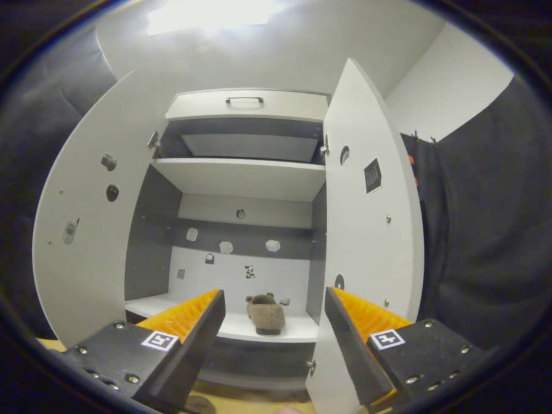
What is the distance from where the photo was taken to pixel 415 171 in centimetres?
84.2

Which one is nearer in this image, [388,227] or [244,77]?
[388,227]

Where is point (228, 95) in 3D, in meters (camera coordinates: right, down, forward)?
(-0.157, -0.427, 0.548)

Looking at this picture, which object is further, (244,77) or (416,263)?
(244,77)

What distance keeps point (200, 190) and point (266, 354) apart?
0.709m

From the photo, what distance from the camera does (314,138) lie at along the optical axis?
0.604 metres

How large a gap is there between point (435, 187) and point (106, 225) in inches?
52.90

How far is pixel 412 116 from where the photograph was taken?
125.6 cm

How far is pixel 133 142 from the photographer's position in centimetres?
35.3

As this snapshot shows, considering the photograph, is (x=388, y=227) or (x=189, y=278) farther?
(x=189, y=278)

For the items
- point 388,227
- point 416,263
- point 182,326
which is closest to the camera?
point 182,326

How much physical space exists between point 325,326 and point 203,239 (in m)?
0.519

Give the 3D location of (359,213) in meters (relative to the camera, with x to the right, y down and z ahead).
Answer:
(0.116, 0.010, 0.253)

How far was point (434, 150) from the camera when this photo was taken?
2.954 feet

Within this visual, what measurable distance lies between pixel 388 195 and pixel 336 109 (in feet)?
0.994

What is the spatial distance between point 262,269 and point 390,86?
2415mm

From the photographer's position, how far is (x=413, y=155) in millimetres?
879

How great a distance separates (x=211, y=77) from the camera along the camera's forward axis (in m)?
1.448

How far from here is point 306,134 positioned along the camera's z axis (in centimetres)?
58.8

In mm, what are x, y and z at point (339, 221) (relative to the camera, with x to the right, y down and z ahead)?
(112, 28, 330)

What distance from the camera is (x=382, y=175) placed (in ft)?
0.649

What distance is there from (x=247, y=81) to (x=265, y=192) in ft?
5.388

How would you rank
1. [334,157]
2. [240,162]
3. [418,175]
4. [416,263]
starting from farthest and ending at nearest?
[418,175] → [240,162] → [334,157] → [416,263]
